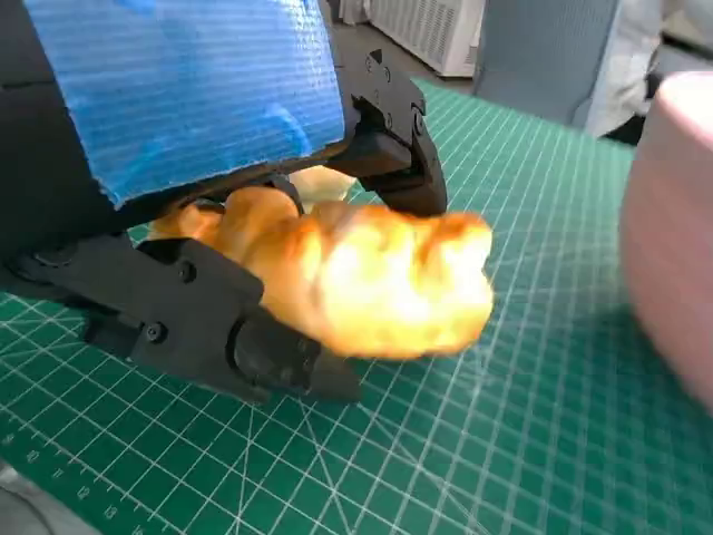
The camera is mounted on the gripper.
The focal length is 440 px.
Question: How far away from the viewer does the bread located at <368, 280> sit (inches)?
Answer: 4.8

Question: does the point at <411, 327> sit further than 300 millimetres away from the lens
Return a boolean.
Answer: false

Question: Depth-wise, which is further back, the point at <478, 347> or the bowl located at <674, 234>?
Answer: point at <478, 347>

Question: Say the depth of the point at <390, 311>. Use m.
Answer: 0.123

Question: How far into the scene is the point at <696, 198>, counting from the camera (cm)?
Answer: 12.6

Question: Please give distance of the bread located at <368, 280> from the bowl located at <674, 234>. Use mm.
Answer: 98

